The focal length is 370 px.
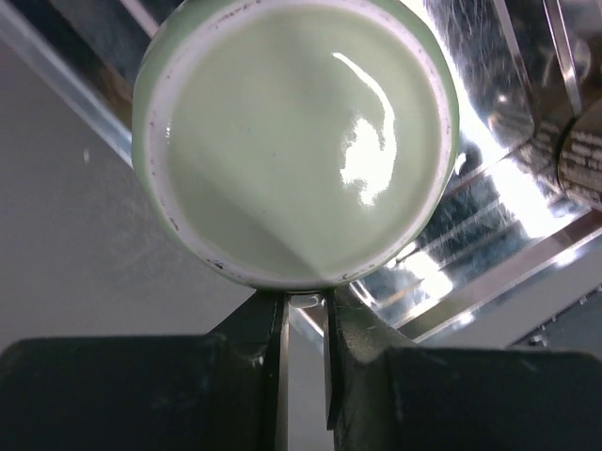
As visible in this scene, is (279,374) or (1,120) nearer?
(279,374)

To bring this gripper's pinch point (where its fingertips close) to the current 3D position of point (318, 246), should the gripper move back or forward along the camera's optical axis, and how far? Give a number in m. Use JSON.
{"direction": "back", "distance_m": 0.055}

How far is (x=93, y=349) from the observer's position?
33mm

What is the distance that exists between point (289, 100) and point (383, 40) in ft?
0.075

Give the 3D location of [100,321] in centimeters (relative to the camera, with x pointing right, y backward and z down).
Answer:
(-11.6, -20.5, 5.4)

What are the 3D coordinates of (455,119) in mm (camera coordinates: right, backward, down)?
(37, -89, -26)

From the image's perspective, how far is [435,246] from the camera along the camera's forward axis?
218mm

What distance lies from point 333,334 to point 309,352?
6.50 inches

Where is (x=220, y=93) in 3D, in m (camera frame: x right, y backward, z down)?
(-0.018, -0.075, -0.027)

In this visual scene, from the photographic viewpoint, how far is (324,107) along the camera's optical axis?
0.260 feet

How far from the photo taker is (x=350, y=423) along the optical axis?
6.5cm

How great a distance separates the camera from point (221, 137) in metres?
0.079

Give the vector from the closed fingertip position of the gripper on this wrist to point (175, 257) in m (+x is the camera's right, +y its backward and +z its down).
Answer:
(-0.070, -0.045, -0.002)

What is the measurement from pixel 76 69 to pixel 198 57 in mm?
103

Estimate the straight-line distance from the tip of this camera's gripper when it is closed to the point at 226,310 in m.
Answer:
0.087

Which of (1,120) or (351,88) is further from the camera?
(1,120)

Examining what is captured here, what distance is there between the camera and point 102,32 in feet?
0.467

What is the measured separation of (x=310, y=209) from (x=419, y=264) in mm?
151

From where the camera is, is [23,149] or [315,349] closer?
[23,149]

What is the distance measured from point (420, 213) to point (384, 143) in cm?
2.2

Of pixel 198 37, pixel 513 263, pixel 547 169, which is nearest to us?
pixel 198 37

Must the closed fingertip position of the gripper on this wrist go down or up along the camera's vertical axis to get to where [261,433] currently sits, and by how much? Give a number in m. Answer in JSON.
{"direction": "down", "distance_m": 0.020}

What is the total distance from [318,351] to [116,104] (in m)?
0.184

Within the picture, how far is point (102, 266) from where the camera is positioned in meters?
0.189

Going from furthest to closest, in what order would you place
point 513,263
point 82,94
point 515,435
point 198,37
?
point 513,263 → point 82,94 → point 198,37 → point 515,435

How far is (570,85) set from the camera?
184 mm

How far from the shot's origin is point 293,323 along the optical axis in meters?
0.215
